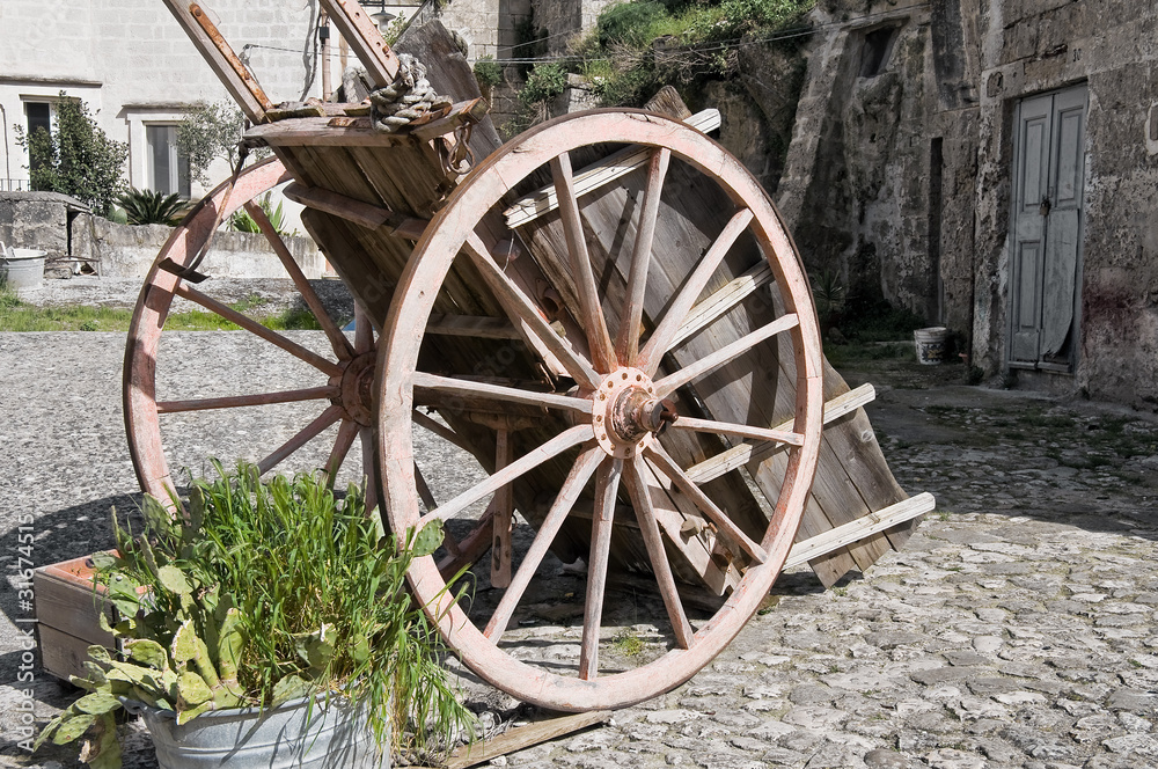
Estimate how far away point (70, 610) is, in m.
3.08
